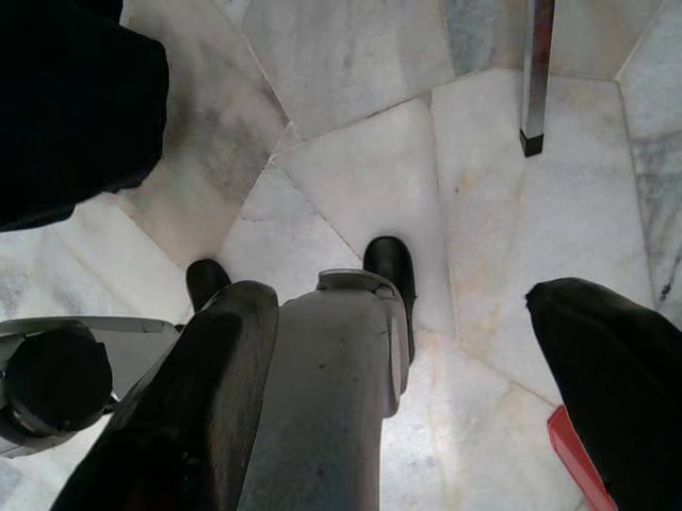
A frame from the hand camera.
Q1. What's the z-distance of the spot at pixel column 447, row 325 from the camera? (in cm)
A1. 61.8

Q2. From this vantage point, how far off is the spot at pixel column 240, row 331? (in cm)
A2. 7.3

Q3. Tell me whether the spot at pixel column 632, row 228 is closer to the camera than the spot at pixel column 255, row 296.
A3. no

